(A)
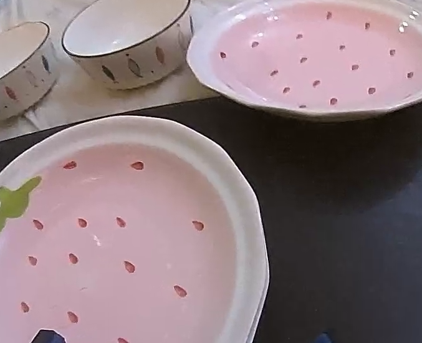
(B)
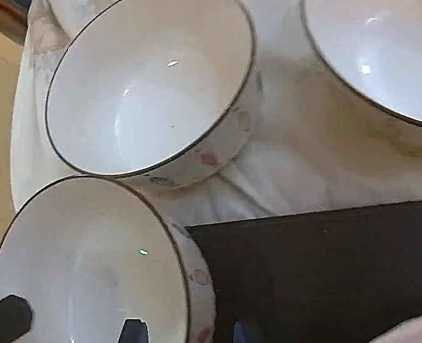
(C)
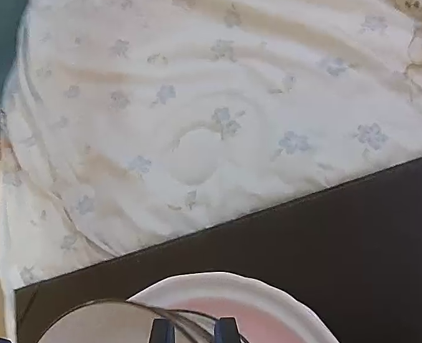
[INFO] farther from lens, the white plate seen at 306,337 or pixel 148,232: pixel 148,232
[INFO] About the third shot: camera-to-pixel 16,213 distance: 0.412 meters
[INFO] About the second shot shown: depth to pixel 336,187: 0.175 meters
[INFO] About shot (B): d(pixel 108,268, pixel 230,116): 0.100 meters
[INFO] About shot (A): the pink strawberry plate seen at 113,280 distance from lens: 0.198 meters
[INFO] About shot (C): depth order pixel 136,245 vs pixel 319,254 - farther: pixel 136,245
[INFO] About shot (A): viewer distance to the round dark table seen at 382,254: 0.187 meters
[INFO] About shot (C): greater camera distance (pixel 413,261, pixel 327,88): pixel 327,88
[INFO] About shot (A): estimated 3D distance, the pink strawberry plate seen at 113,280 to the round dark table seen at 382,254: 0.146 meters
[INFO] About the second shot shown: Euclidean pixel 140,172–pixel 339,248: 0.094 meters
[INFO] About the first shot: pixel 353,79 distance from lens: 0.262 meters
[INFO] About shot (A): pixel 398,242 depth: 0.188 meters
